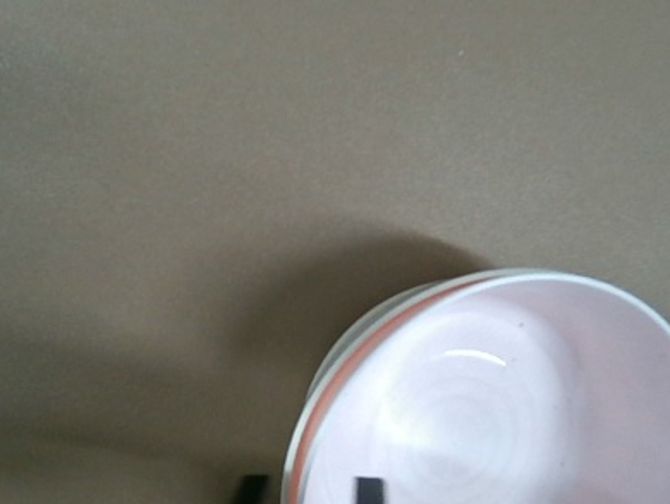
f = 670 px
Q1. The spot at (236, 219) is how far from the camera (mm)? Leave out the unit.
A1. 188

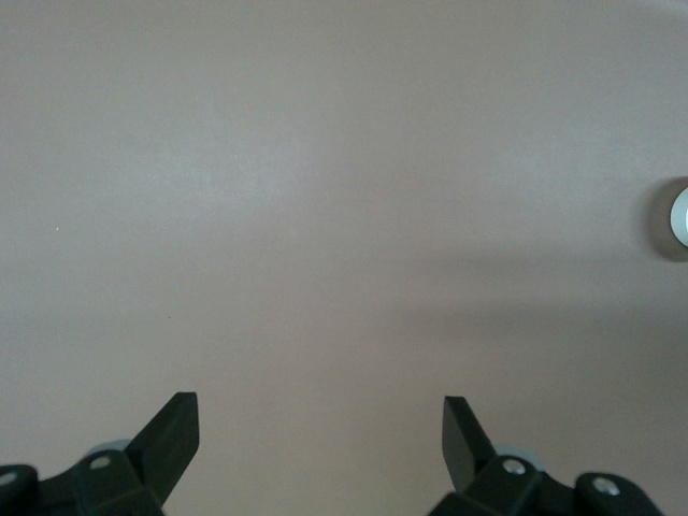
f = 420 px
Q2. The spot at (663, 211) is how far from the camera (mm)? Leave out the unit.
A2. 582

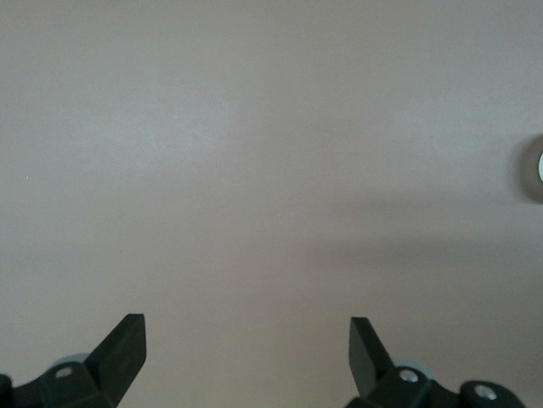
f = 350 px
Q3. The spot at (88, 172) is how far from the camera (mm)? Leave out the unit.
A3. 595

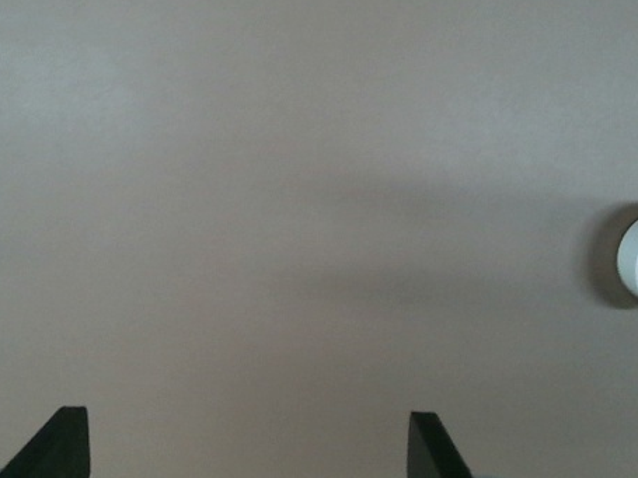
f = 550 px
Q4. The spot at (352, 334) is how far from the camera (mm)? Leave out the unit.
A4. 567

